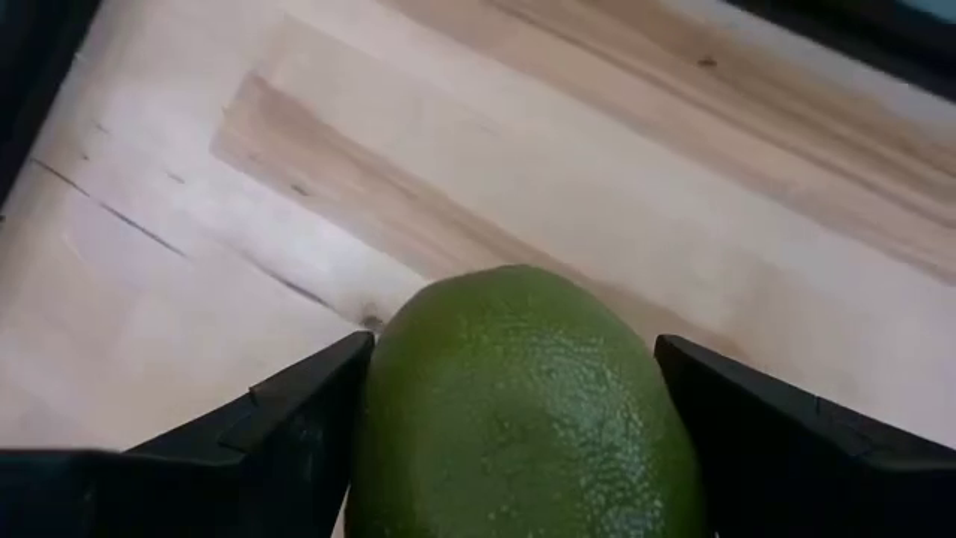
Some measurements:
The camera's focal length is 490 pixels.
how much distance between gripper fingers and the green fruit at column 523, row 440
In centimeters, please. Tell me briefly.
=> From the fingertips, the distance to the green fruit at column 523, row 440 comes to 3.7cm.
